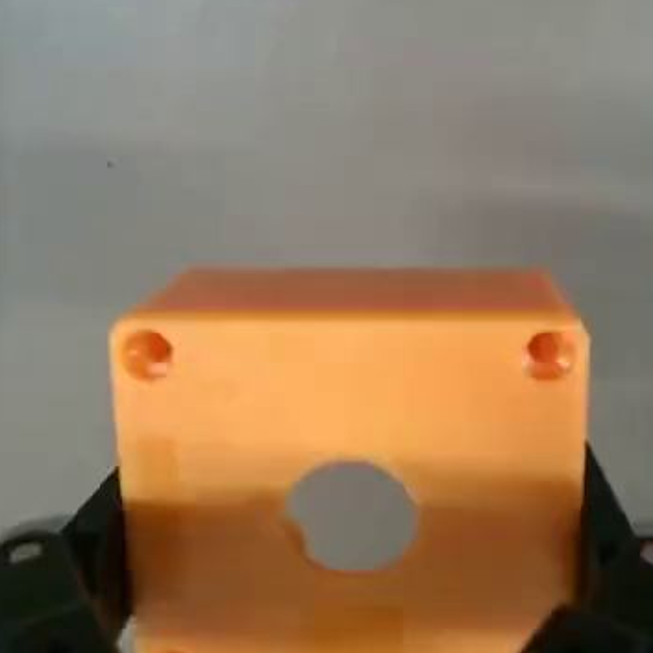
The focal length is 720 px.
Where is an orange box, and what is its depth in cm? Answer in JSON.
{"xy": [258, 376], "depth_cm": 11.5}
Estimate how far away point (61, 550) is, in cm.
9.9
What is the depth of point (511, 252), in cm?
35.3
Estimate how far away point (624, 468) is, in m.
0.378
